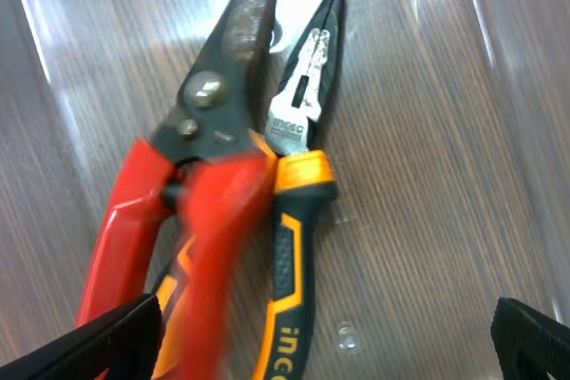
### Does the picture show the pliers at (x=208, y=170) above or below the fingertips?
above

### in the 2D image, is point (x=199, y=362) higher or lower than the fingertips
lower

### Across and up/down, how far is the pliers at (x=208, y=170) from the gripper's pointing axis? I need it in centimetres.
left 3.8 centimetres, up 3.2 centimetres

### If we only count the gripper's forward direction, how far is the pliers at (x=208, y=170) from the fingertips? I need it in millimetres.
approximately 28 millimetres

